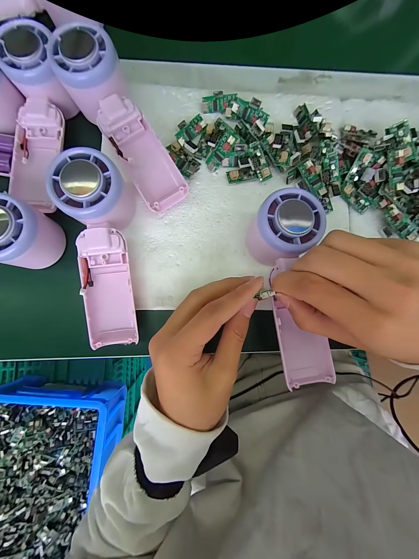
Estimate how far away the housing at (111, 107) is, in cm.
21.1
